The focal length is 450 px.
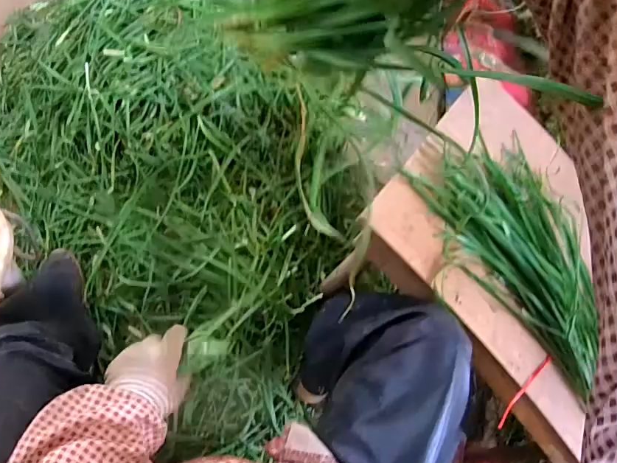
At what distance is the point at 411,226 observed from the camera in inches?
23.20

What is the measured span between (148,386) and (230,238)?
0.404 meters

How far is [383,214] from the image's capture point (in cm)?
59.3

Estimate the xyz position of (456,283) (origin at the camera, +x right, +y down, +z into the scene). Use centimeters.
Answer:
(19.9, 6.4, 57.6)

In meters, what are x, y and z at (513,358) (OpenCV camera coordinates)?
(0.291, 0.163, 0.563)

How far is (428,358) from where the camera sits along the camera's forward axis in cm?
48.5

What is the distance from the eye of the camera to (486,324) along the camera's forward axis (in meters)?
0.569

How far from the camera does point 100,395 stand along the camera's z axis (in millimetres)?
378

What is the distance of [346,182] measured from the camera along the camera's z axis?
106.0 centimetres

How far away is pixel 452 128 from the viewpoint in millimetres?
719

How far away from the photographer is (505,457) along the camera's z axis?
0.894 meters

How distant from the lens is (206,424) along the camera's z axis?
2.305 feet

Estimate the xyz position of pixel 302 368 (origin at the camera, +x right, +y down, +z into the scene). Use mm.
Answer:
(-5, 253, 817)
